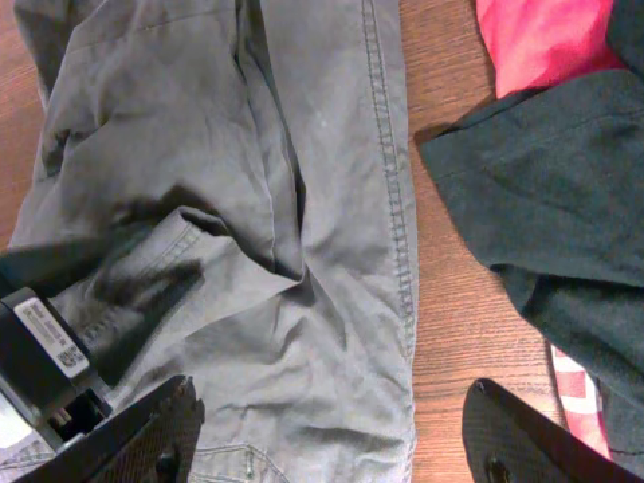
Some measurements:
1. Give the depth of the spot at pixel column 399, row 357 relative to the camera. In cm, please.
It's 24.9 centimeters away.
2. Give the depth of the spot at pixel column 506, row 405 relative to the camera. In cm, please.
It's 7.7 centimeters away.
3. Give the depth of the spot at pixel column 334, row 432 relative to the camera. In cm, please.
It's 28.1 centimeters away.
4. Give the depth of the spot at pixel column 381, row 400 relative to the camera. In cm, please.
It's 26.1 centimeters away.
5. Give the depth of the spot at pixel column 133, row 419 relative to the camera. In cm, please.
It's 7.2 centimeters away.
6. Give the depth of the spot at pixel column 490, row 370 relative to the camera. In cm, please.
It's 25.5 centimeters away.
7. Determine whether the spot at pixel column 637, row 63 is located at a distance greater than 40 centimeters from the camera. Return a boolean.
False
